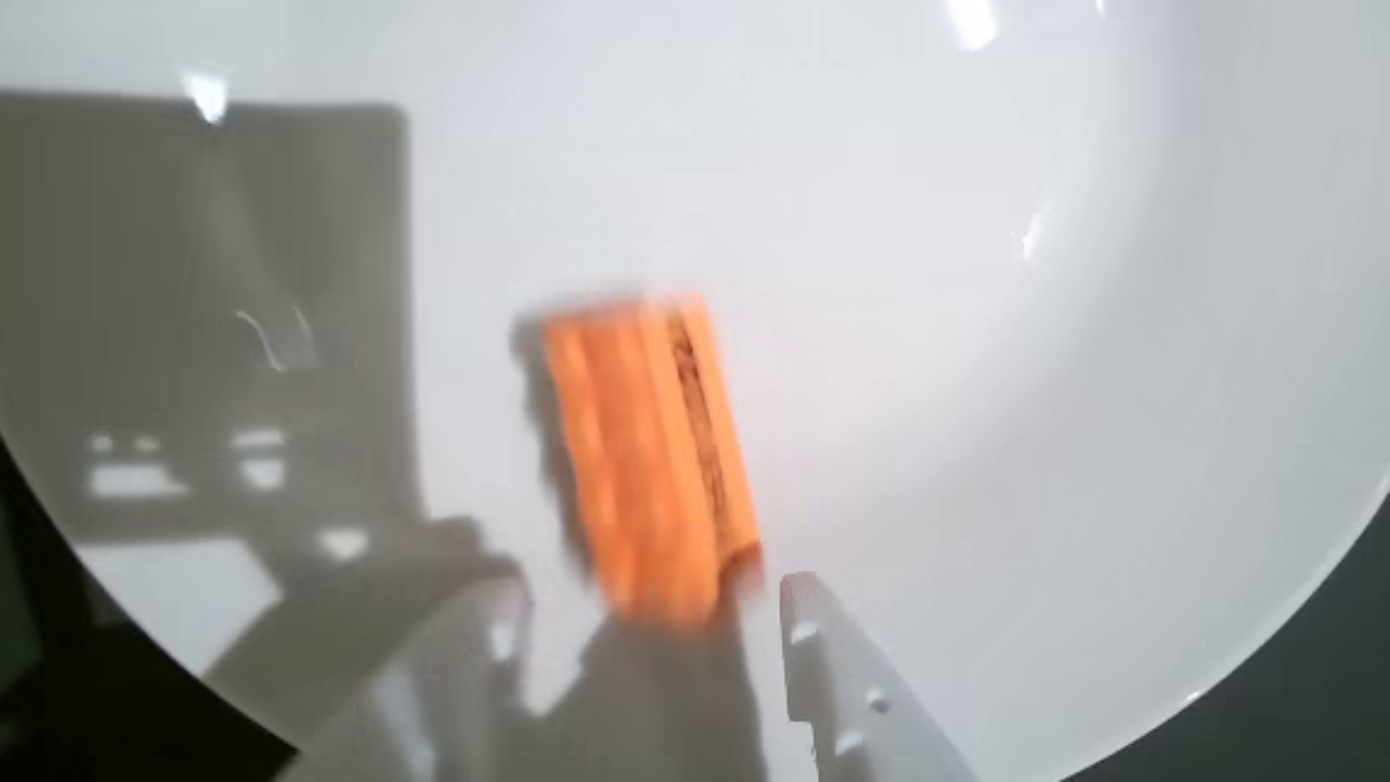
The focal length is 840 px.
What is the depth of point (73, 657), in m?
0.127
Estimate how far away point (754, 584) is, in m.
0.108
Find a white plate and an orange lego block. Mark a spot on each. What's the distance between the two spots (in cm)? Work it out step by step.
White plate: at (1057, 153), depth ≈ 12.0 cm
Orange lego block: at (650, 449), depth ≈ 10.8 cm
Gap across the image ≈ 7.0 cm
Depth gap = 12.0 - 10.8 = 1.2 cm
Total distance = sqrt(gap across the image^2 + depth gap^2) = sqrt(7.0^2 + 1.2^2) = 7.1 cm
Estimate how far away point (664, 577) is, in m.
0.107
